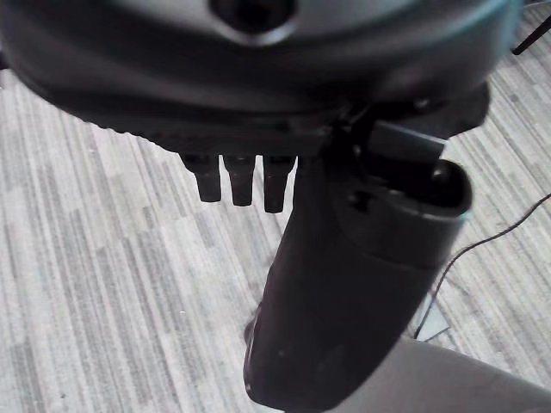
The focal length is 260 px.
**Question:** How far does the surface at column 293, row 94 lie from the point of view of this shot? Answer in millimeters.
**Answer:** 47 millimeters

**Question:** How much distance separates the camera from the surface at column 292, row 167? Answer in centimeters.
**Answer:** 10.9 centimeters

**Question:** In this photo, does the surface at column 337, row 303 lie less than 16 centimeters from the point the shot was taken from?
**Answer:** Yep

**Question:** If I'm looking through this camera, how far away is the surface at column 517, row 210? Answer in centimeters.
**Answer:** 82.5 centimeters

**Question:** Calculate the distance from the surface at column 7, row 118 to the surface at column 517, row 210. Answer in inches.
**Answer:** 60.0 inches

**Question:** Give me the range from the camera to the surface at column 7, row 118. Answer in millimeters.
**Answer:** 674 millimeters

